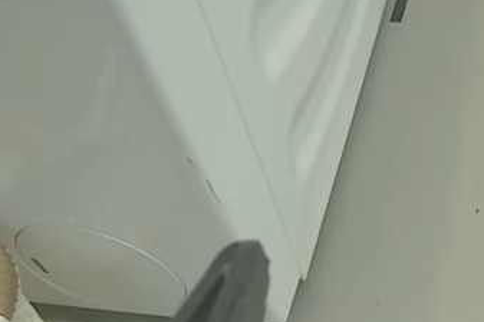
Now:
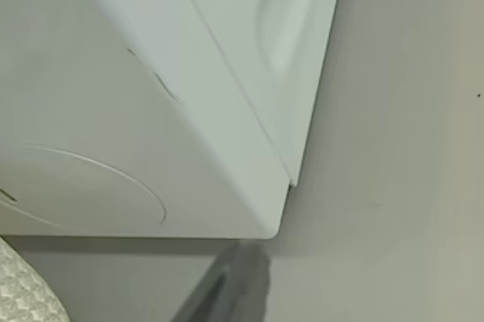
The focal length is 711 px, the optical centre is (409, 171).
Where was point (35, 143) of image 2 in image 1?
[81, 225]
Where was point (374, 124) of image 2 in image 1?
[378, 229]
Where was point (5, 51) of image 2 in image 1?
[79, 148]
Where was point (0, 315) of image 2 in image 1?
out of view
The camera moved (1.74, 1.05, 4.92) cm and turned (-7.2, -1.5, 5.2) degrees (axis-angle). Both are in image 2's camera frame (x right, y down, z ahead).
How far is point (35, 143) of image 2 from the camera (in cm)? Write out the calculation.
Match in image 1: (81, 225)
Lens distortion: small
With the camera's turn undone = (81, 225) rotated by (7.2, 1.5, -5.2) degrees = (107, 164)
Disparity in x = 107 - 35 = 72 px
Pixels from centre = 107 - 409 = -302 px
Depth = (focal length * move right - pixels from centre * move ahead) / disparity = (711 * 1.74 - (-302) * 4.92) / 72 = (1237.14 - (-1485.84)) / 72 = 2722.98 / 72 = 37.8 cm
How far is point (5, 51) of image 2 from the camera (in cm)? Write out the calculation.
Match in image 1: (79, 148)
Lens distortion: too large to triangulate
Depth by eye ~ 30.4 cm
